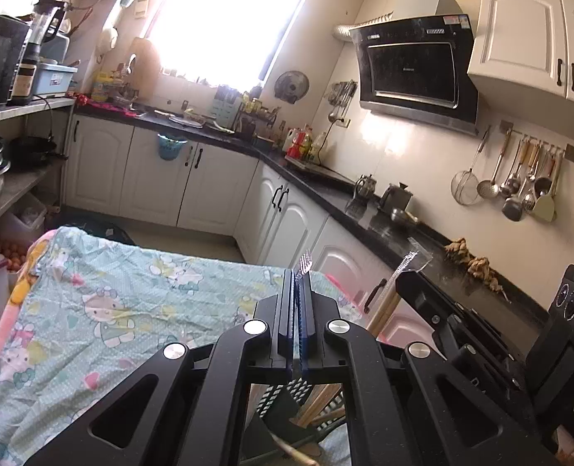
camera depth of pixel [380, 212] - 120 centimeters
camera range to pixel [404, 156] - 131 centimeters
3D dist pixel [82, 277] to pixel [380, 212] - 121 centimeters
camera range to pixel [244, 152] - 155 centimeters
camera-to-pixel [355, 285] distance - 80 centimeters
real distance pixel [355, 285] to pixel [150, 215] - 133 centimeters
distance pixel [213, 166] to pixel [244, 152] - 22 centimeters
